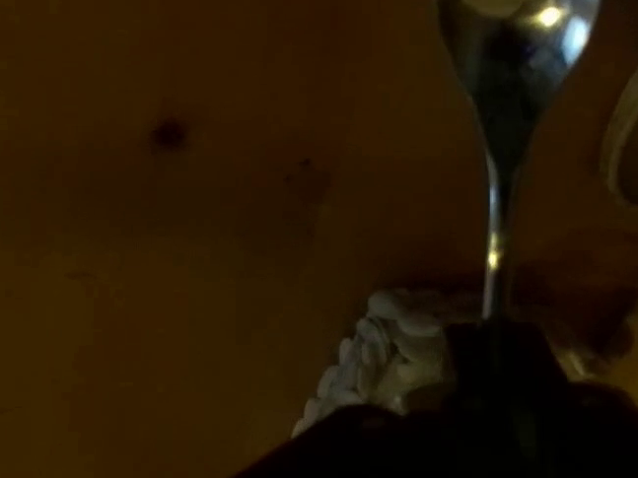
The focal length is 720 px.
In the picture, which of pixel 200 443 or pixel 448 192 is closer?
pixel 448 192

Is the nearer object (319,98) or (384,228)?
(319,98)

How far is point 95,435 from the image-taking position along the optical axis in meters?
0.29

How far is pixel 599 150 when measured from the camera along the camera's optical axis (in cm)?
24.8

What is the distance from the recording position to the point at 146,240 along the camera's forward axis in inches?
9.28

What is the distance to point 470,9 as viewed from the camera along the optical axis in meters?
0.14

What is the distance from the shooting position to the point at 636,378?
0.970 ft

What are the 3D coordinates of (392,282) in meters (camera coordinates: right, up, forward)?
(0.028, -0.017, 0.273)

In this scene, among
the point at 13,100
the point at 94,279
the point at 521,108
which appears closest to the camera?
the point at 521,108

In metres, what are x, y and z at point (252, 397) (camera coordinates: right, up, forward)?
(-0.027, -0.067, 0.302)

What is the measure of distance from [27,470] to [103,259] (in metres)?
0.12

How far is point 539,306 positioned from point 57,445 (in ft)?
0.67

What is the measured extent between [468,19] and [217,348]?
174mm

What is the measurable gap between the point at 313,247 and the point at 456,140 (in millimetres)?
61

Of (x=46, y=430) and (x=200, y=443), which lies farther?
(x=200, y=443)

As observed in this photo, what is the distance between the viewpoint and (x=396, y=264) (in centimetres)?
26.7

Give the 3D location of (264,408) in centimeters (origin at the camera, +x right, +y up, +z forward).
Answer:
(-2.3, -7.3, 30.9)

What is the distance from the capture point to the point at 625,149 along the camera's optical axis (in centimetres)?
23.2

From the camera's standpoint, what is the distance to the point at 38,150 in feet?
0.68

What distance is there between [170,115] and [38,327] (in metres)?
0.09

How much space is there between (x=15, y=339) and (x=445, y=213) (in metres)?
0.15

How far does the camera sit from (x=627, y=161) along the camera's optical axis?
236 mm

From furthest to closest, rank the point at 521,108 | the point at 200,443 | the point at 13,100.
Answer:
the point at 200,443
the point at 13,100
the point at 521,108
